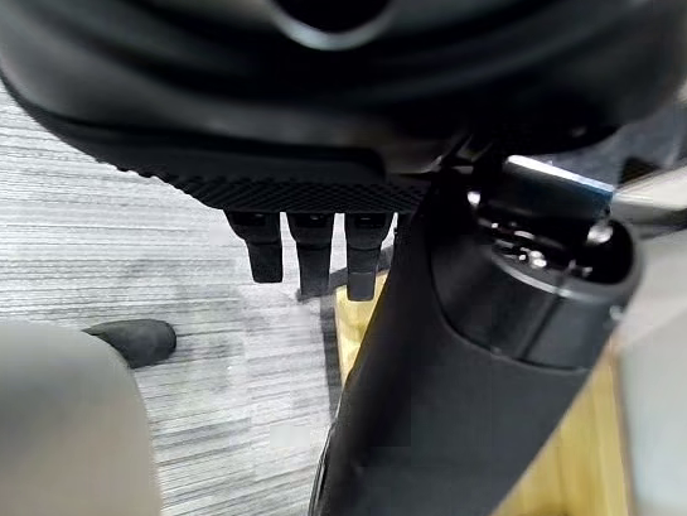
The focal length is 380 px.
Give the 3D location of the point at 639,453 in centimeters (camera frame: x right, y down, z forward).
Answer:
(34.2, 22.6, 42.5)

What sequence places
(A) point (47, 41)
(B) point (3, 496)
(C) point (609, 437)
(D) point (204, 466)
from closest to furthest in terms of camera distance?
(A) point (47, 41) → (B) point (3, 496) → (C) point (609, 437) → (D) point (204, 466)

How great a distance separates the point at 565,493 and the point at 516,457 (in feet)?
1.709

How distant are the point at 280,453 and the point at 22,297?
0.413m

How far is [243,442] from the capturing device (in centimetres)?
56.7

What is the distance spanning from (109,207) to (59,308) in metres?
0.146

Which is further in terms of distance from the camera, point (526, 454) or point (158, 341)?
point (158, 341)

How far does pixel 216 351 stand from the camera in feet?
1.851

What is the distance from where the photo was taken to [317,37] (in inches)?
1.81

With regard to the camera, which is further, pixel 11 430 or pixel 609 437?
pixel 609 437

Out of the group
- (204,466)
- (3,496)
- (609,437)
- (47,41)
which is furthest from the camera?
(204,466)

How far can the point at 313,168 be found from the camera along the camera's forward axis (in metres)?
0.063

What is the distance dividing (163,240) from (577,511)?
0.639 meters

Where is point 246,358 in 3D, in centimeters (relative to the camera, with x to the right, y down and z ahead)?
(-14.9, 15.5, 58.1)

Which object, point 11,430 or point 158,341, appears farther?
point 158,341

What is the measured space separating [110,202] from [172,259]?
0.354 feet

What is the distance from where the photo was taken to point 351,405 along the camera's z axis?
0.074 metres

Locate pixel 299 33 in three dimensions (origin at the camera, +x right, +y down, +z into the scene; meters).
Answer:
(-0.005, -0.026, 0.046)

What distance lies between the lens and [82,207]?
52.1cm

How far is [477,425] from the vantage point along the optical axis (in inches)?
2.40

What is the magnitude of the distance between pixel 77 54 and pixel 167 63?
0.035 feet

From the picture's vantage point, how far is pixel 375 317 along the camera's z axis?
69 millimetres

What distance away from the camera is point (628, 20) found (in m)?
0.041
